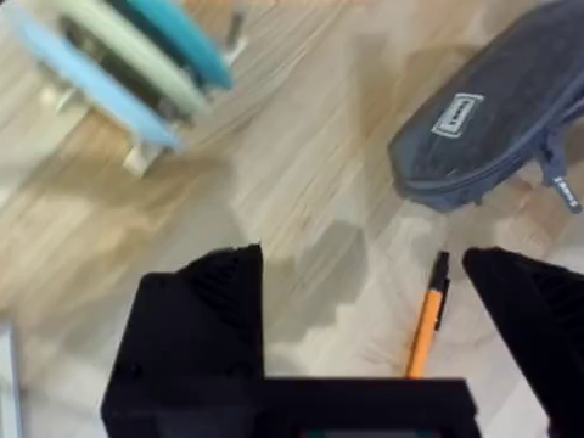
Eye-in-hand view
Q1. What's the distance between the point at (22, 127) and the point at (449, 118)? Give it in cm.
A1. About 30 centimetres.

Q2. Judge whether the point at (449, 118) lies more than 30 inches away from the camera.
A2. no

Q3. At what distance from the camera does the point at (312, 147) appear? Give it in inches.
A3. Estimated at 14 inches.

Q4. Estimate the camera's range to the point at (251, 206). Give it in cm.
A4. About 33 centimetres from the camera.

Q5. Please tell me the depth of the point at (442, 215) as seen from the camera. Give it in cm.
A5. I'd say 38 centimetres.

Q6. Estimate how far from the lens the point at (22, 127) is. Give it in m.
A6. Depth: 0.29 metres.

